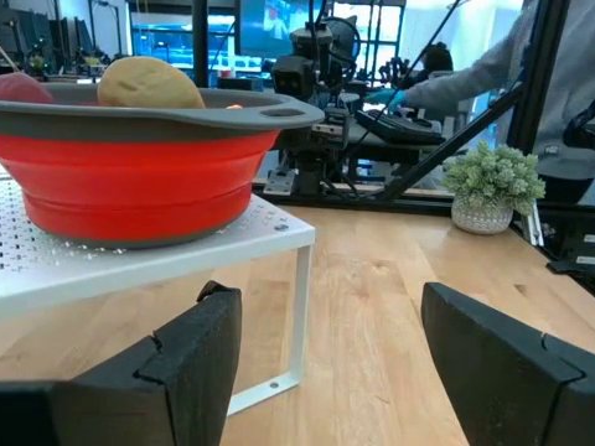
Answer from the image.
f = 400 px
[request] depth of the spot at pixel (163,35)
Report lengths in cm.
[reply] Close to 451.6 cm.
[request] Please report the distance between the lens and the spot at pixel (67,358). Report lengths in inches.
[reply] Around 13.1 in.
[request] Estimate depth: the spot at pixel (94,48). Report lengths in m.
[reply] Roughly 4.431 m from the viewpoint.
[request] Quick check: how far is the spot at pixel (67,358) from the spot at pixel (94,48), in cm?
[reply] I get 503.2 cm.
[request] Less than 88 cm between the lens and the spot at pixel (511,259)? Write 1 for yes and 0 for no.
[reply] 1
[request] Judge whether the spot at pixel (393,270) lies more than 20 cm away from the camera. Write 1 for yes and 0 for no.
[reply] 1
